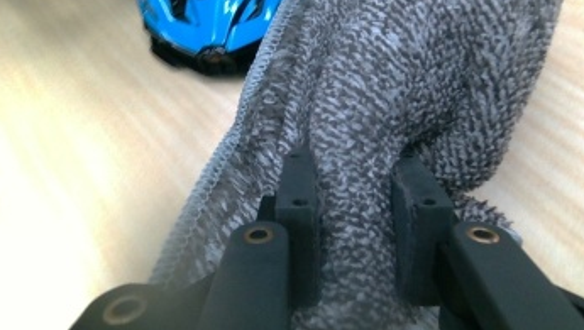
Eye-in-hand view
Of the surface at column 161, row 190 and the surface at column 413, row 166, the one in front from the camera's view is the surface at column 413, row 166.
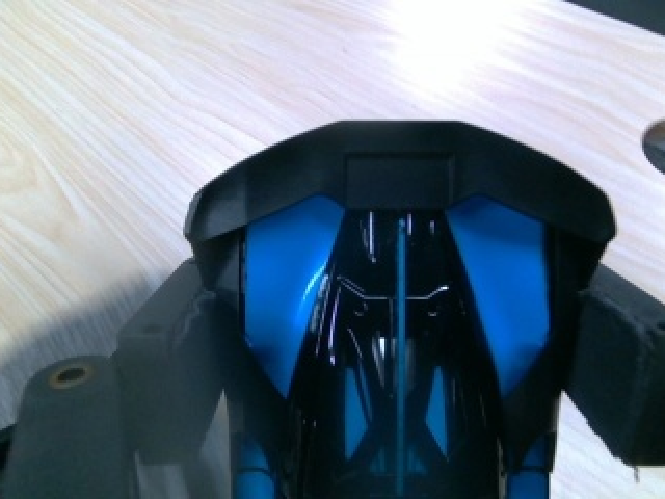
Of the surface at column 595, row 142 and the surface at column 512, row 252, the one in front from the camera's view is the surface at column 512, row 252.
